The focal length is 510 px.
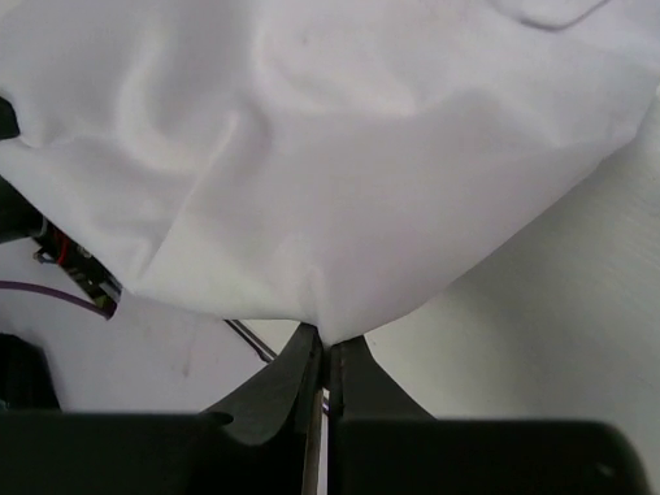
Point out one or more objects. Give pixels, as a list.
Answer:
- cloth [329,140]

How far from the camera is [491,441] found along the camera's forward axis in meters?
0.032

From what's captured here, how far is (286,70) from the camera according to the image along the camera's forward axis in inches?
8.59

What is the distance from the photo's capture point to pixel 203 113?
203mm

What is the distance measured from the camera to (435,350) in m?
0.299

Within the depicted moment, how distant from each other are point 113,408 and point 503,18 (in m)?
0.544

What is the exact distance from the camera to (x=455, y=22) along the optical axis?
0.215 metres

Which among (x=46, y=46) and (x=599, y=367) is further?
(x=599, y=367)

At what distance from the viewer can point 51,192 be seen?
19.5 centimetres

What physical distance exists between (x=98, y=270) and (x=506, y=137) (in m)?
0.416

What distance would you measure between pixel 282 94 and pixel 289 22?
3.8 cm

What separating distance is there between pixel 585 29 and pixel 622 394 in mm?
172

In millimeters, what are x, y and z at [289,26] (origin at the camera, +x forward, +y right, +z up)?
(224, -18, 96)

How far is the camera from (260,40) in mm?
221

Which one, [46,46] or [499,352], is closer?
[46,46]

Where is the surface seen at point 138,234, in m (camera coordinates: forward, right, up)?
(0.181, -0.067, 0.004)

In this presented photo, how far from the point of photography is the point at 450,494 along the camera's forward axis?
30 mm
